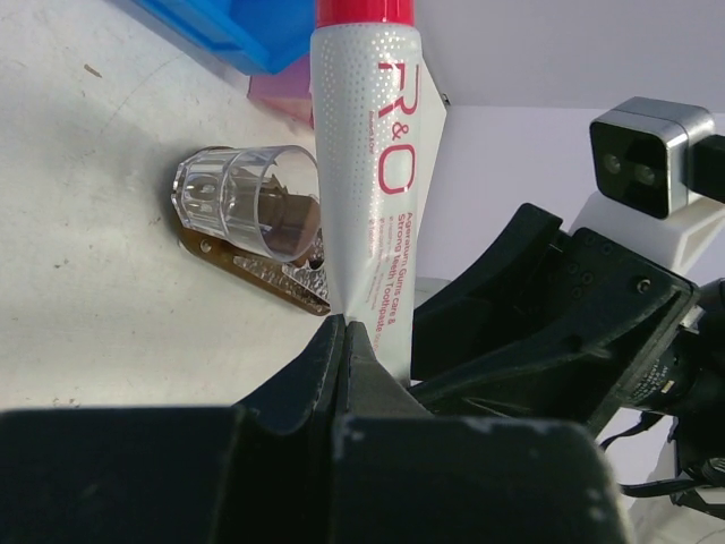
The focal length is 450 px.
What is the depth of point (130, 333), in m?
0.356
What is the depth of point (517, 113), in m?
0.930
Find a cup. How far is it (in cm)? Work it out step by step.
Position in the image: (250, 198)
Edge pixels: (244, 148), (247, 250)
Size in the image = sqrt((247 - 244)^2 + (250 - 148)^2) = 102 px
Physical size ≈ 7.1 cm
Distance = focal length * physical size / size in the image = 450 * 7.1 / 102 = 31.3 cm
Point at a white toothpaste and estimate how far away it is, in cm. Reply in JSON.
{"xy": [366, 40], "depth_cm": 11.3}
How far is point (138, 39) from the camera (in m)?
0.315
